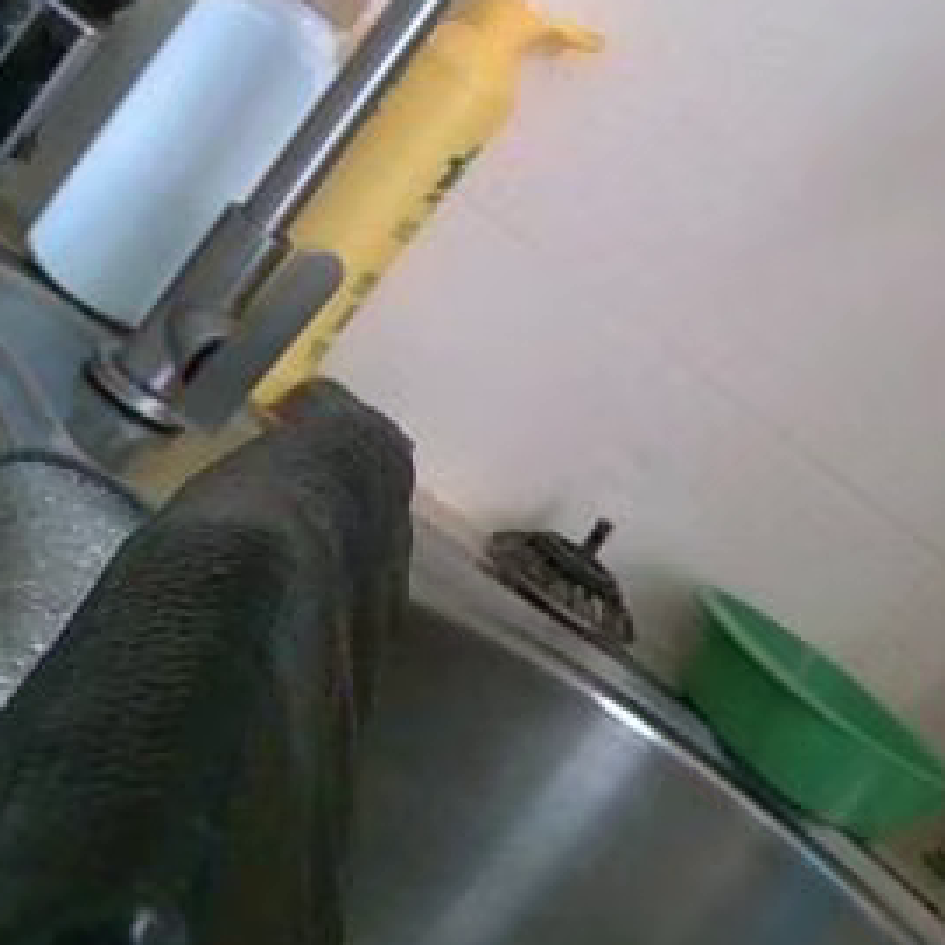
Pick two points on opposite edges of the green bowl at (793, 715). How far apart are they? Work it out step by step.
Actual size ≈ 11.6 cm
Edges: (707, 637), (912, 822)
Size in pixels = sqrt((912 - 707)^2 + (822 - 637)^2) = 276 px
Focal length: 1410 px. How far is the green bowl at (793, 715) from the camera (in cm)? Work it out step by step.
Depth = focal length * actual size / size in pixels = 1410 * 11.6 / 276 = 59.3 cm
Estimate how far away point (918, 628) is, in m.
0.711
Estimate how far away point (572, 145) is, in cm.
59.7
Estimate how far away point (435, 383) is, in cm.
60.7
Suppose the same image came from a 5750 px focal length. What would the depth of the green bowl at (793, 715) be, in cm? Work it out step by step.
Depth = focal length * actual size / size in pixels = 5750 * 11.6 / 276 = 241.7 cm
